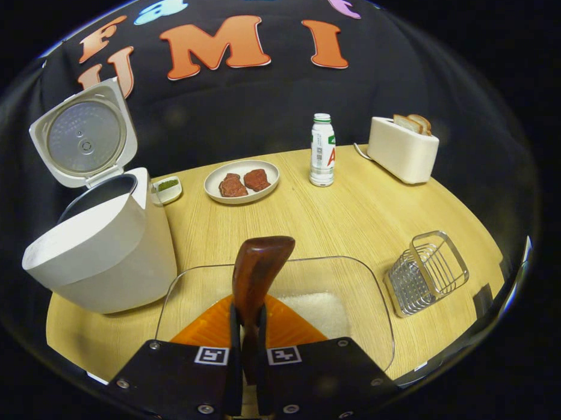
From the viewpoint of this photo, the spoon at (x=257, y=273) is 8.8 centimetres away.
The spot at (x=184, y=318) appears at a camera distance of 20.9 centimetres.
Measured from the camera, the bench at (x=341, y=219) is 37.7 centimetres away.
